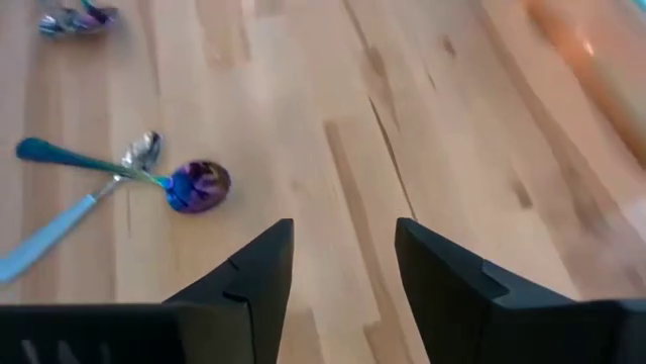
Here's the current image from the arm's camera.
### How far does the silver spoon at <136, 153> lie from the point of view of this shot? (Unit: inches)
In this image, the depth of the silver spoon at <136, 153> is roughly 10.7 inches.

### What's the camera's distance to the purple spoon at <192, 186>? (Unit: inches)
From the viewpoint of this photo, the purple spoon at <192, 186> is 9.7 inches away.

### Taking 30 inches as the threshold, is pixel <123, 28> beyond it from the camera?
Nope

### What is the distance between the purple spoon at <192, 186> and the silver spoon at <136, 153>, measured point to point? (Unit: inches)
The real-world distance between the purple spoon at <192, 186> and the silver spoon at <136, 153> is approximately 2.7 inches.

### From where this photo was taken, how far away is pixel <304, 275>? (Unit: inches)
The distance from the camera to pixel <304, 275> is 9.2 inches.

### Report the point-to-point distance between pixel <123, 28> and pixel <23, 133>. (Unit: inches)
A string stretched from pixel <123, 28> to pixel <23, 133> would measure 5.2 inches.

